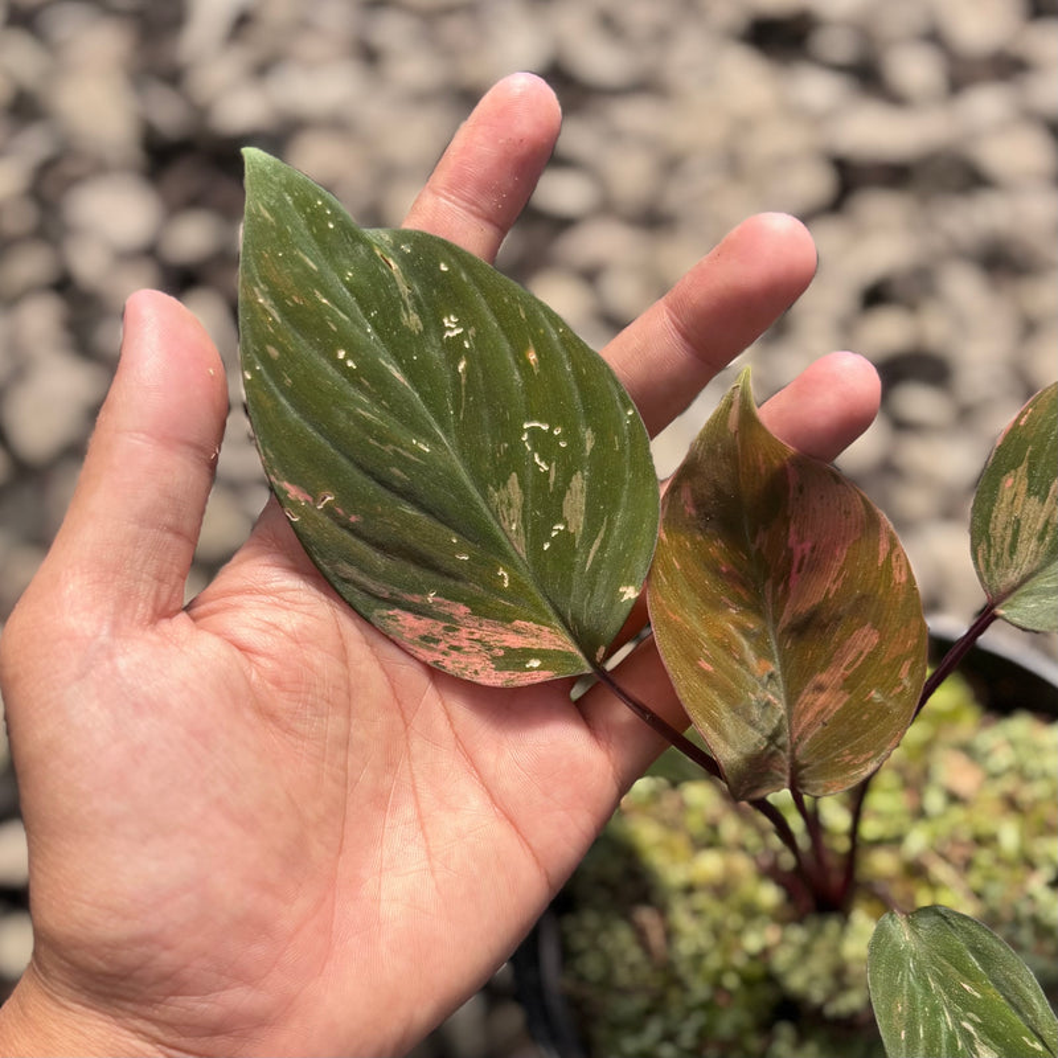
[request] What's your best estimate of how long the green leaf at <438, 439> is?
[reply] 4.1 inches
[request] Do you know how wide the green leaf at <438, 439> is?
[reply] 2.3 inches
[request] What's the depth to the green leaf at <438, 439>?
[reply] 11.8 inches
